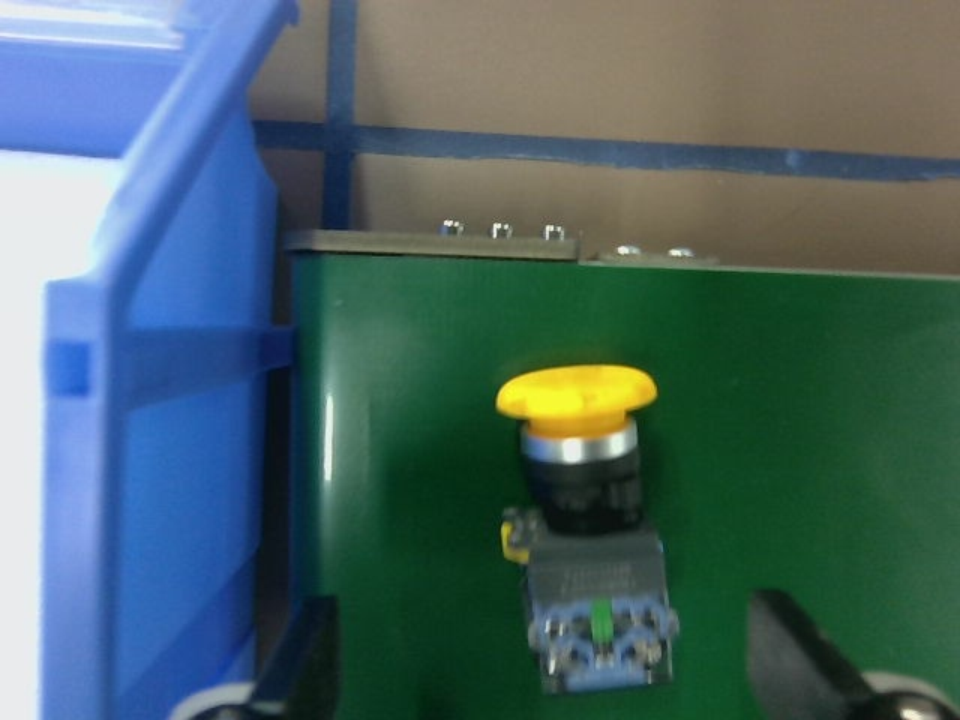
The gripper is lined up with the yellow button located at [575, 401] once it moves 0.011 meters right and 0.045 meters up.
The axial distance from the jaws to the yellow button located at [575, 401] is 0.024 meters.
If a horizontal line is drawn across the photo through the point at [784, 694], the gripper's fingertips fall above it.
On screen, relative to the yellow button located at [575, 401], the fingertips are lower.
